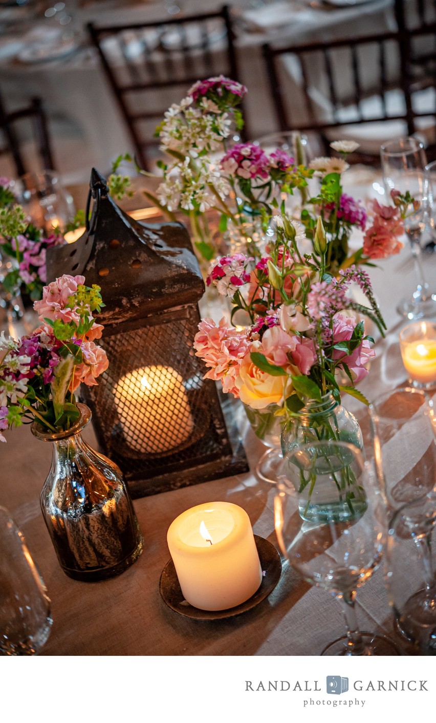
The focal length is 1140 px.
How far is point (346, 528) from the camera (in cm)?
84.8
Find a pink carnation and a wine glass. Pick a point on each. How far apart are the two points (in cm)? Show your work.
Pink carnation: pixel (222, 351), depth ≈ 91.0 cm
Wine glass: pixel (336, 543), depth ≈ 84.3 cm
Offset in the image plane ≈ 16.5 cm
Depth offset = 91.0 - 84.3 = 6.7 cm
Straight-line distance = √(offset in the image plane² + depth offset²) = √(16.5² + 6.7²) = 17.8 cm
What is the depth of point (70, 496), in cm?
94.7
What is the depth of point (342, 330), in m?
0.895
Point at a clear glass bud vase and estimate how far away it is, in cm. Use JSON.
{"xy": [87, 507], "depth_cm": 94.8}
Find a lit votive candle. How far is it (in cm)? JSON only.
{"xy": [215, 555], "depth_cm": 89.5}
